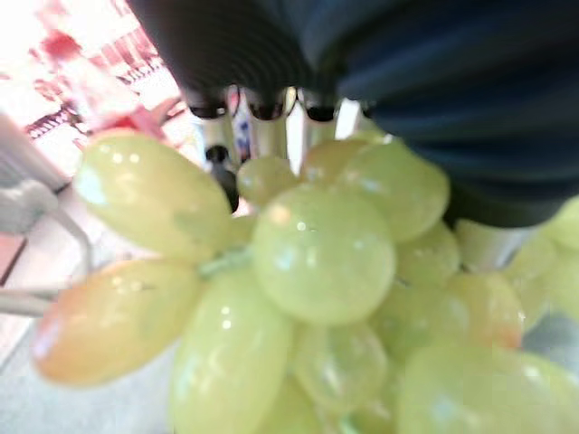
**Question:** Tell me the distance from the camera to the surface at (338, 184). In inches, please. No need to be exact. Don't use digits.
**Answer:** Three inches

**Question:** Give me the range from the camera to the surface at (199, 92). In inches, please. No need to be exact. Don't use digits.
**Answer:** Three inches

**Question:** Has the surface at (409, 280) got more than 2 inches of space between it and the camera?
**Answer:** Yes

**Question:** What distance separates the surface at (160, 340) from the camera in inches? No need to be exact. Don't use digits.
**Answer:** Two inches

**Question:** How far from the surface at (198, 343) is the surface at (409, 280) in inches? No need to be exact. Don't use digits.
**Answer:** Two inches

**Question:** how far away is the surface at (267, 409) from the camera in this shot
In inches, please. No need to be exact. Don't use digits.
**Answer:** Three inches

